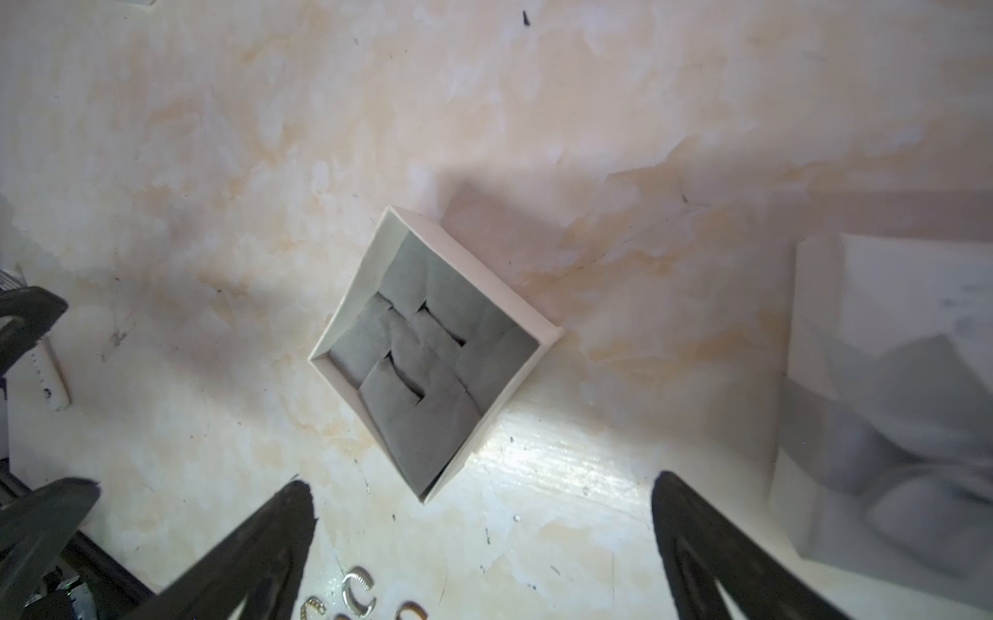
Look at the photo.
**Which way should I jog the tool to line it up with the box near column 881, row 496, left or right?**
Right

